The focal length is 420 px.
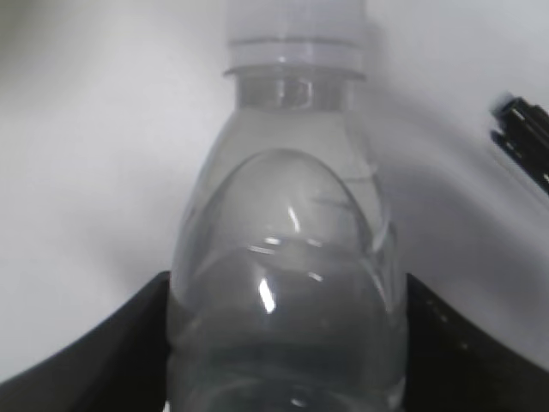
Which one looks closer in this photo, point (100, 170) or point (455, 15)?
point (455, 15)

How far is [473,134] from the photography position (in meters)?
0.119

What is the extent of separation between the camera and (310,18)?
0.117 m

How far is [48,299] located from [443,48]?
0.147m

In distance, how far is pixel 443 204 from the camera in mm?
123

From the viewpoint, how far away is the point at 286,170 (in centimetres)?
12.6

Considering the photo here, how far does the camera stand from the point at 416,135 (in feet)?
0.396

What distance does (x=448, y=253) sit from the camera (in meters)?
0.126

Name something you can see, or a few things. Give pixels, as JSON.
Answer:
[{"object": "bottle", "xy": [287, 240]}]

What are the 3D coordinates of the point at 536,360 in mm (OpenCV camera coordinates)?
(79, 51, 128)

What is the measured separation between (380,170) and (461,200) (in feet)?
0.080

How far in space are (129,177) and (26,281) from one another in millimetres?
53

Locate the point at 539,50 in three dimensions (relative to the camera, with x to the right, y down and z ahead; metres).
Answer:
(0.070, -0.038, 0.113)

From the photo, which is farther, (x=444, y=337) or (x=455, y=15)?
(x=455, y=15)

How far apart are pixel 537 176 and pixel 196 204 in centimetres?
9.8

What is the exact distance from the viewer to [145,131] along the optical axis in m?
0.130

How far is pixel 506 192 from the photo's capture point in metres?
0.121

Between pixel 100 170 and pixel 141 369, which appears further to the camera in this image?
pixel 100 170
